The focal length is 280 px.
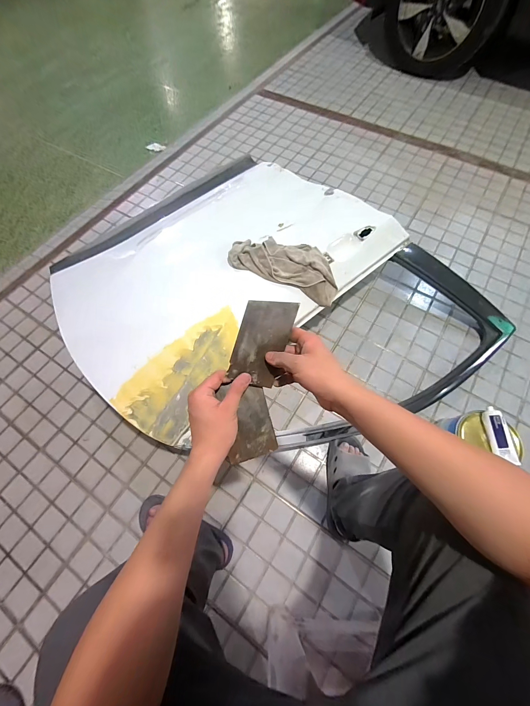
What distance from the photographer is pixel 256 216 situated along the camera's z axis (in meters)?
1.120

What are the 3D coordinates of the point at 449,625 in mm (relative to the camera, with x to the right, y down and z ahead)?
(213, 314, 325)

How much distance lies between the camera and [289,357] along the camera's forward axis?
1.244 feet

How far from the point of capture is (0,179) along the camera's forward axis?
6.200 feet

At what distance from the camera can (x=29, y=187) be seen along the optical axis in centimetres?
181.3

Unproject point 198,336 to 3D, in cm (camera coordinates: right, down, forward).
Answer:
(-20.1, -4.9, 85.7)

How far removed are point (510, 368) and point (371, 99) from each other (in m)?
2.056

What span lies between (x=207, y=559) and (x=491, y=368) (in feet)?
3.740

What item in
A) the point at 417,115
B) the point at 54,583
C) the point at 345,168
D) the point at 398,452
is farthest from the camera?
the point at 417,115

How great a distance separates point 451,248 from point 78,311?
5.123ft

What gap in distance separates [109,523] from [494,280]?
5.745 feet

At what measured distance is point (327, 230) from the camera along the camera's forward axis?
1023mm

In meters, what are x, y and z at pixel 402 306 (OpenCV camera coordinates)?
(0.569, -0.191, 1.164)

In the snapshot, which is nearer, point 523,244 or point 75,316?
point 75,316

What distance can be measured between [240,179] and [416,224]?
0.875 meters

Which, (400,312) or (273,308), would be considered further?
(400,312)

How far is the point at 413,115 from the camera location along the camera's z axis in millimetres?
1888

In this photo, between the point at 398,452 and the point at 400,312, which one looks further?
the point at 400,312

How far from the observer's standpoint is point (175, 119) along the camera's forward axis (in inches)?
85.16

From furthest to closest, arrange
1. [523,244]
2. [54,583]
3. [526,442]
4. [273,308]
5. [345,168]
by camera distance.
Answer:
[345,168] > [523,244] > [526,442] > [54,583] > [273,308]

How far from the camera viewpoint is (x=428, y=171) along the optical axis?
5.186 feet

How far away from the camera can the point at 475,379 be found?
103.5 cm

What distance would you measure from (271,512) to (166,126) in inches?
102.87
